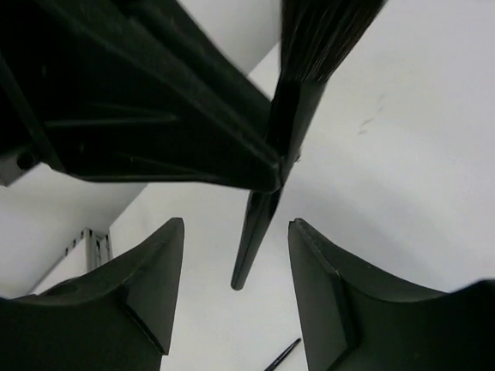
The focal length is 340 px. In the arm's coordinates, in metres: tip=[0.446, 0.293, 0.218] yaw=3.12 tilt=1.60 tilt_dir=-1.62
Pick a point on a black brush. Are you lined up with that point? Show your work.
Black brush: pixel (330, 3)
Going straight down, the gripper lands at: (235, 226)
Error right in the image ≈ 0.075 m
Error up in the image ≈ -0.011 m, after correcting for the viewing angle (in raw pixels, the point is above the landing spot)
Image right, in the arm's axes = (cos(yaw), sin(yaw)) = (cos(3.12), sin(3.12)) = (-1.000, 0.022)
Image up, in the arm's axes = (-sin(yaw), cos(yaw)) = (-0.022, -1.000)
Move = error right × image right + error up × image up = 0.075 × (-1.000, 0.022) + (-0.011) × (-0.022, -1.000) = (-0.075, 0.013) m
Goal = tip + move = (0.446, 0.293) + (-0.075, 0.013) = (0.371, 0.306) m
Length of the move = √((-0.075)² + 0.013²) = 0.076 m
Lined up (within 0.02 m)? 0.076 ≥ 0.02, so no
